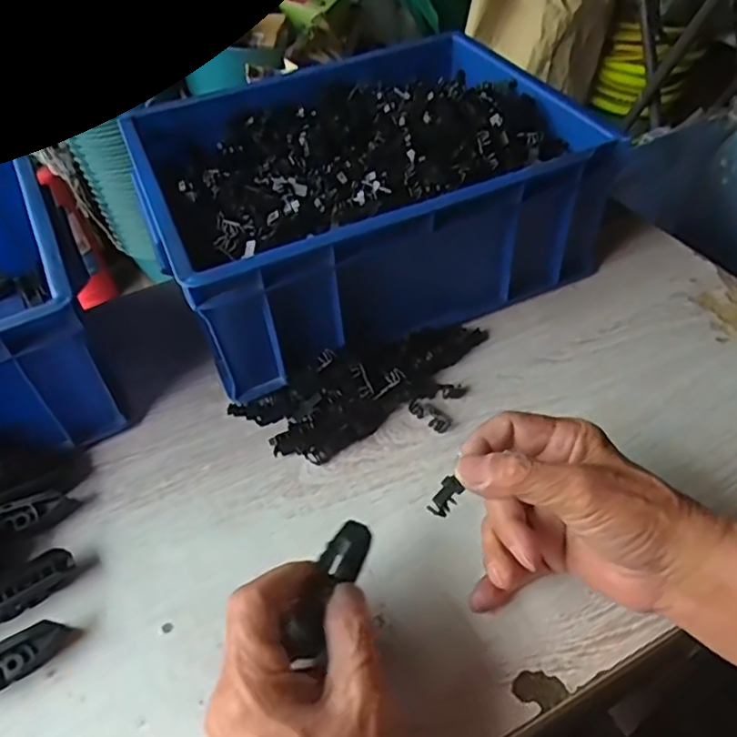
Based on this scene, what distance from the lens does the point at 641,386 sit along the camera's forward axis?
18.41 inches

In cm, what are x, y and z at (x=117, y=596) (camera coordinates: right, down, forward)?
(-15.2, 13.8, 38.1)

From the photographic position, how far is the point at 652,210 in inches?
33.54

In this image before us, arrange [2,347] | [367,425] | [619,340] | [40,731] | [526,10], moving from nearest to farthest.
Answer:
1. [40,731]
2. [2,347]
3. [367,425]
4. [619,340]
5. [526,10]

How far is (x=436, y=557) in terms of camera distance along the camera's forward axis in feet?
1.250

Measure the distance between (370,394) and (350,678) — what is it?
209mm

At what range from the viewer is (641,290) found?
20.76 inches

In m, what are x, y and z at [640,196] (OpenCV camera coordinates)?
(0.358, -0.226, 0.831)

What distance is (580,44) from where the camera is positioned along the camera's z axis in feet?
5.027

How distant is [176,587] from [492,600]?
18.7 centimetres

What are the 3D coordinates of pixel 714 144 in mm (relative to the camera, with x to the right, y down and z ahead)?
(452, -293, 821)

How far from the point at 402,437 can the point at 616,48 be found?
1.552 meters

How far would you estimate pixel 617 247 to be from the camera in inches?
22.13

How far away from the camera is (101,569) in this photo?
1.294ft

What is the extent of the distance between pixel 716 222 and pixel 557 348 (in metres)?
0.529

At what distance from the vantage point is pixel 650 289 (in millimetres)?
528

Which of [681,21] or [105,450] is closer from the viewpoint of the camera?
[105,450]

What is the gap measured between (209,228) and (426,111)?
209 mm

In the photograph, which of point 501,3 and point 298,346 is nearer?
point 298,346

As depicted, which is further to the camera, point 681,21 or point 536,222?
point 681,21

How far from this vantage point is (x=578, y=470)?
12.08 inches

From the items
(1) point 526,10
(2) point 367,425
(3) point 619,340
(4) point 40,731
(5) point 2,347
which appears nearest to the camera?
(4) point 40,731

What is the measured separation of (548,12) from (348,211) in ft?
4.321
